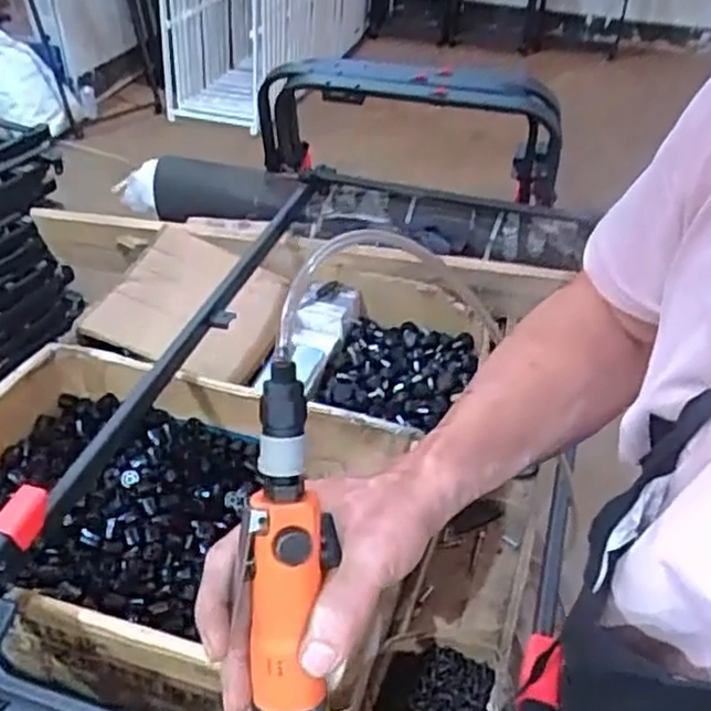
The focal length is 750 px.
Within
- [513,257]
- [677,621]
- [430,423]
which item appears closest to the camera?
[677,621]

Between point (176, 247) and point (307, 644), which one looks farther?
point (176, 247)

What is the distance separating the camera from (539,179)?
4.093 ft

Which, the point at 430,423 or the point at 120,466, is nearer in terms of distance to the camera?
the point at 120,466

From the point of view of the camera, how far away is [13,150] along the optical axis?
163.4 cm

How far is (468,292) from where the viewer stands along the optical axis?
1192 millimetres

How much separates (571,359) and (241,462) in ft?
1.84

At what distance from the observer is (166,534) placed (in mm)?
886

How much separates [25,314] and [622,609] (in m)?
1.81

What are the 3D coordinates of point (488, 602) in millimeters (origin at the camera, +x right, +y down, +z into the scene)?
(169, 313, 953)

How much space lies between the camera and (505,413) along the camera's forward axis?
0.49 metres

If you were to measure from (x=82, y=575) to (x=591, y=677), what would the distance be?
60.5 cm

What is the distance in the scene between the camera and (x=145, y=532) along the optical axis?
0.88 m

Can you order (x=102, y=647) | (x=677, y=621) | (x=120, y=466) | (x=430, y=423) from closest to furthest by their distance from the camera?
(x=677, y=621)
(x=102, y=647)
(x=120, y=466)
(x=430, y=423)

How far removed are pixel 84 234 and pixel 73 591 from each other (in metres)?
0.72

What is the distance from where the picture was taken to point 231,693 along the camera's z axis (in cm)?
39.9

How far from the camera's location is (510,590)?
3.084 ft

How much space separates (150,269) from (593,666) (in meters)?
0.96

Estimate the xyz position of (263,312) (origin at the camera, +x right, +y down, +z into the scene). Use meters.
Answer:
(-0.143, -0.066, 1.168)

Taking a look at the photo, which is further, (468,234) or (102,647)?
(468,234)

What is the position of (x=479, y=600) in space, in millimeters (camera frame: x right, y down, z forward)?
(158, 312, 957)

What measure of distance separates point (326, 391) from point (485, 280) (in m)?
0.31

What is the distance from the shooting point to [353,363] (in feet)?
3.72
